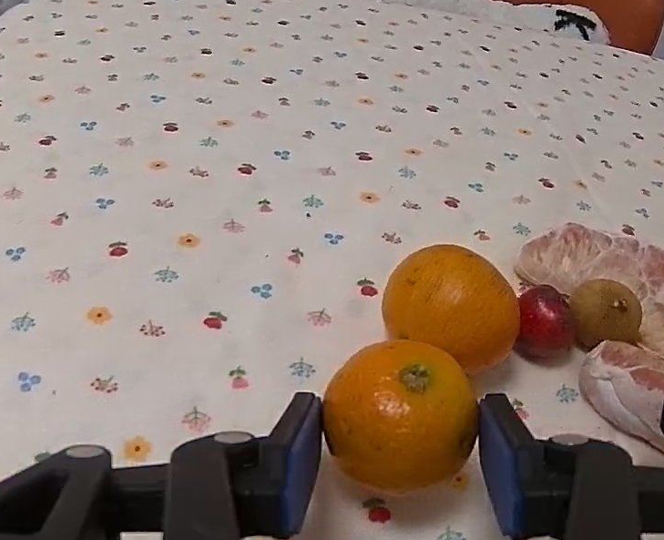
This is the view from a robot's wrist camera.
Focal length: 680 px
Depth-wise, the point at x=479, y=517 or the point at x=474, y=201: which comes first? the point at x=479, y=517
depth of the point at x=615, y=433 20.6 cm
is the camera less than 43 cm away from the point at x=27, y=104 yes
